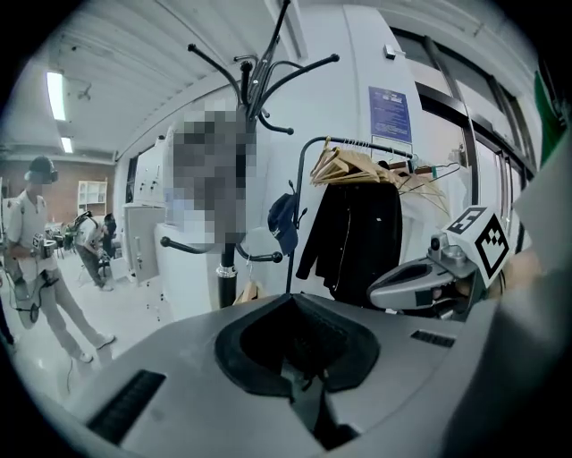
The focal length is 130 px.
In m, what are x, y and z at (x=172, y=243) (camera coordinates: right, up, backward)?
(-0.233, -0.031, -0.226)

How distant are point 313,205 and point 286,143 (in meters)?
0.485

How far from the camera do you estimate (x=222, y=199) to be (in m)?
0.229

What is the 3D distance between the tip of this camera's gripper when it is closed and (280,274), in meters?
0.931

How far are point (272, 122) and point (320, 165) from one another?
1.938ft

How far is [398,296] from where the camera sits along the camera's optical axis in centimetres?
12.3

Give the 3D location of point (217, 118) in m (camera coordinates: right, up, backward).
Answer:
(-0.137, 0.216, -0.204)

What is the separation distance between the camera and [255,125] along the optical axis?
0.264 m

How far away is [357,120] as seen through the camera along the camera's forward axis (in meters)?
0.717

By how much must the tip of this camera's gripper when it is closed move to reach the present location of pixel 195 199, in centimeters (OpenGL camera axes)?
(-17.7, 10.7, -10.7)

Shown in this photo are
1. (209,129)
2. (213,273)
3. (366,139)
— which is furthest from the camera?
(366,139)

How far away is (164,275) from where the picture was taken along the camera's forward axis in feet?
2.013

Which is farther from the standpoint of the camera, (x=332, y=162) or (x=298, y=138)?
(x=298, y=138)

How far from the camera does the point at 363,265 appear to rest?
542mm

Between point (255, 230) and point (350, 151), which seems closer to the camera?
point (350, 151)

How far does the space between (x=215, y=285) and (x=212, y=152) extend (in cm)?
50.3

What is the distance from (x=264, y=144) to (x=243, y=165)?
651 millimetres

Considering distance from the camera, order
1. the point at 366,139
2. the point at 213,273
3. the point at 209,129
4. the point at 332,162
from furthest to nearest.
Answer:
the point at 366,139 → the point at 332,162 → the point at 213,273 → the point at 209,129

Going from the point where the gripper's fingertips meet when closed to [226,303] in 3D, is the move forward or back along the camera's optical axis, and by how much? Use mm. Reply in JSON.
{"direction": "forward", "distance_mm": 202}

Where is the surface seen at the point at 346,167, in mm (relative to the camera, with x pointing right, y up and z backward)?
(211, 218, -439)

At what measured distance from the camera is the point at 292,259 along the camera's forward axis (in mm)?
698

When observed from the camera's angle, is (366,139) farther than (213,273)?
Yes

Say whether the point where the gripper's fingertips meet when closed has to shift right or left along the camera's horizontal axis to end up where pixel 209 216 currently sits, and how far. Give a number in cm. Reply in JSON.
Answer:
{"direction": "left", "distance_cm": 15.7}

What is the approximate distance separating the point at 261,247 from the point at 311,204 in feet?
1.424

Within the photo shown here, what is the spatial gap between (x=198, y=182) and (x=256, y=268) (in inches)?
27.63

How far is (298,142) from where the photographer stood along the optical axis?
2.782 feet

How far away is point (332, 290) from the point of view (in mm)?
675
